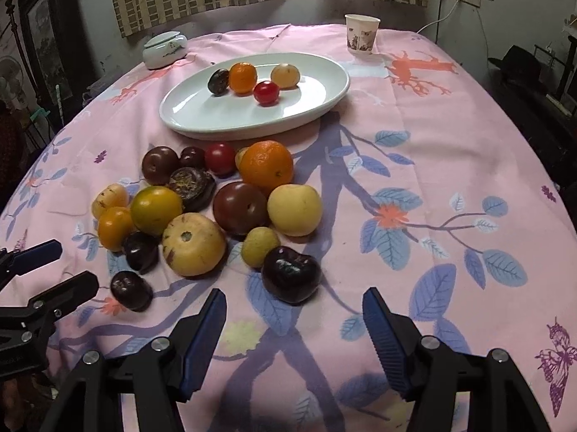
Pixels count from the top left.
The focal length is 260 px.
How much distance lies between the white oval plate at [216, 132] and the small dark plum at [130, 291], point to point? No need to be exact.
about 16 centimeters
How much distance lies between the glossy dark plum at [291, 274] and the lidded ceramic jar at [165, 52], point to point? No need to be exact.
about 69 centimeters
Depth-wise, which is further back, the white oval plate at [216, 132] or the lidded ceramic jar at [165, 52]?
the lidded ceramic jar
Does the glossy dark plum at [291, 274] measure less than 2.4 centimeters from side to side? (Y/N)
N
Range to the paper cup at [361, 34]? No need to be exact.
about 39 centimeters
